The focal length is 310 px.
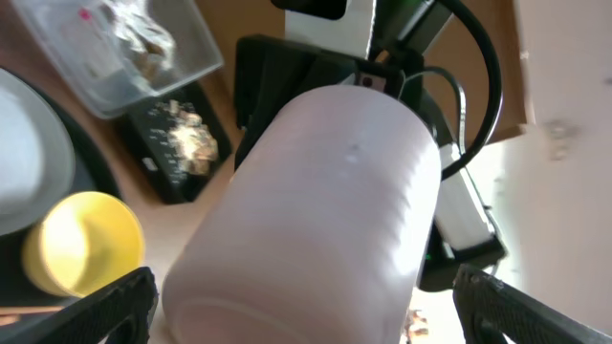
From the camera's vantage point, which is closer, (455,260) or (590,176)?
(455,260)

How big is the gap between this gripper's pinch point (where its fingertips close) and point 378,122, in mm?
56

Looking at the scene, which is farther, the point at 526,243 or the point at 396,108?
the point at 526,243

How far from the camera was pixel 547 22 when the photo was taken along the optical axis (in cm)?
212.6

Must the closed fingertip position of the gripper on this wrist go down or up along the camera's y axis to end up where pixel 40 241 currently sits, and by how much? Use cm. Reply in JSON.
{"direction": "down", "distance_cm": 3.3}

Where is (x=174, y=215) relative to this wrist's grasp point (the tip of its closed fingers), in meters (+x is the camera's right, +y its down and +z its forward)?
(-0.234, 0.042, 0.454)

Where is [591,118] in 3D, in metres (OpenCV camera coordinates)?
(2.081, -0.395, 2.247)

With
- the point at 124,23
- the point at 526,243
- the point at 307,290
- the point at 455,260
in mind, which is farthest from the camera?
the point at 526,243

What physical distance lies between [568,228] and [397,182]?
10.940ft

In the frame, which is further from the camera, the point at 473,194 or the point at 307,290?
the point at 473,194

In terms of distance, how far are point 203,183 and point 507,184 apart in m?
2.77

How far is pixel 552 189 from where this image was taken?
2511mm

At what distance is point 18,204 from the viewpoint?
0.33m

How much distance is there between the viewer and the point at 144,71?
54.8 cm

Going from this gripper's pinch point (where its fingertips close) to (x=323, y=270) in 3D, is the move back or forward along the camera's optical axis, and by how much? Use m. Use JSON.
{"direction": "back", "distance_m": 0.024}

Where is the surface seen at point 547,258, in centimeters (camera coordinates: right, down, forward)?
(213.0, 75.8, 271.9)

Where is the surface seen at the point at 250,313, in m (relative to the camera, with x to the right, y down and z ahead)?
(-0.013, 0.032, 0.071)

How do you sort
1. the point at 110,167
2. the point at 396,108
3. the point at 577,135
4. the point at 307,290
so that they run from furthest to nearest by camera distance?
1. the point at 577,135
2. the point at 110,167
3. the point at 396,108
4. the point at 307,290

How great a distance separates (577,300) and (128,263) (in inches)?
145.44

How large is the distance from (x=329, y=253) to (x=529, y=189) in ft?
10.23

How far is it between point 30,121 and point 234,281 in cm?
42.8

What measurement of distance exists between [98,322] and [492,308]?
0.09 metres

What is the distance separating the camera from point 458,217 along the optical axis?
1.194 feet

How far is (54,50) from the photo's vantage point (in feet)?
1.37

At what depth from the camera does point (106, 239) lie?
39.5 centimetres

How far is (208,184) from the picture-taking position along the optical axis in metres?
0.68

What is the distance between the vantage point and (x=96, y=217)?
38.3 centimetres
